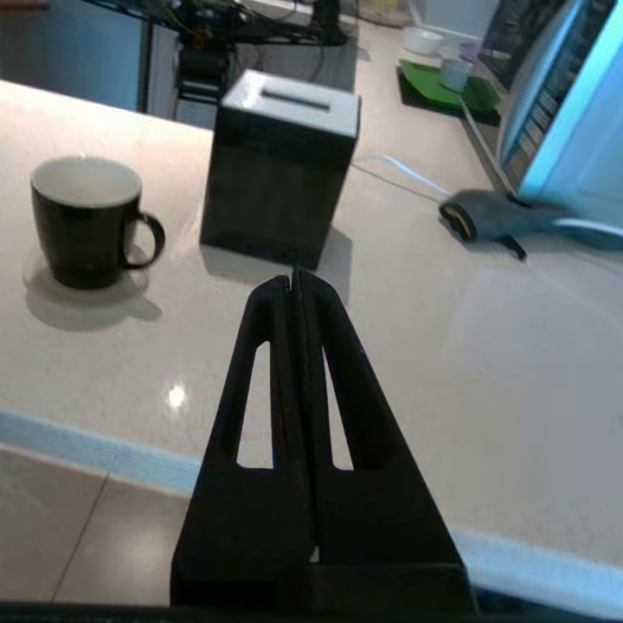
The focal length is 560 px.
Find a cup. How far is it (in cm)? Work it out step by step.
Position in the image: (88, 220)
Edges: (63, 157), (120, 276)
Apparent size = √((120 - 63)² + (276 - 157)²) = 132 px
Physical size ≈ 11.2 cm
Depth = focal length · physical size / apparent size = 560 · 11.2 / 132 = 47.5 cm
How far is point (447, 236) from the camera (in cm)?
66.4
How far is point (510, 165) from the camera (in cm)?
75.2
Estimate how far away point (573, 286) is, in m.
0.623
